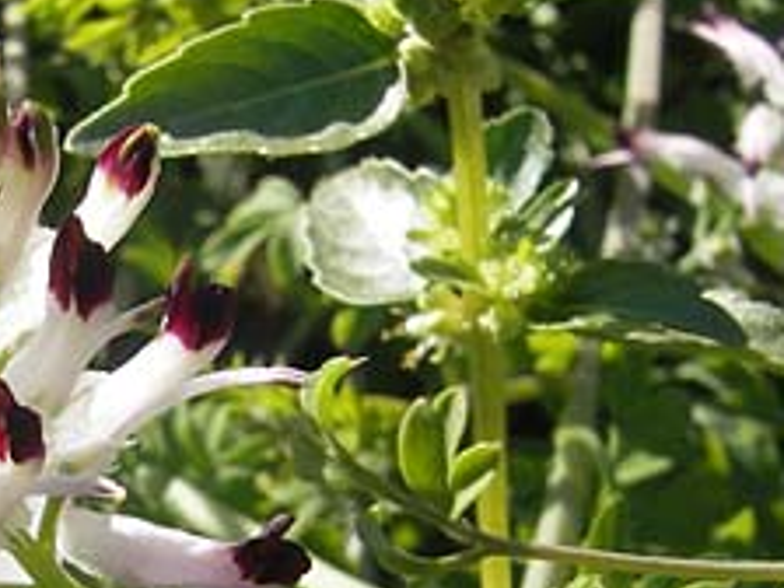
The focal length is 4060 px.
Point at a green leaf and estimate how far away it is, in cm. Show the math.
Location: (264, 85)
Edges: (75, 127), (397, 64)
Size in pixels = sqrt((397 - 75)^2 + (127 - 64)^2) = 328 px
Actual size ≈ 1.7 cm
Depth = focal length * actual size / size in pixels = 4060 * 1.7 / 328 = 21.0 cm
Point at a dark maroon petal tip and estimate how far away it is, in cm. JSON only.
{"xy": [78, 271], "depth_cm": 17.1}
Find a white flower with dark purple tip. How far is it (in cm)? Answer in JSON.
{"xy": [201, 565], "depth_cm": 17.6}
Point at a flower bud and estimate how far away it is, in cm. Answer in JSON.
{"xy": [120, 183], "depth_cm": 17.9}
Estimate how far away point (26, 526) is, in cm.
17.2
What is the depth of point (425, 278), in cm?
20.8
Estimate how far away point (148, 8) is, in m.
0.26
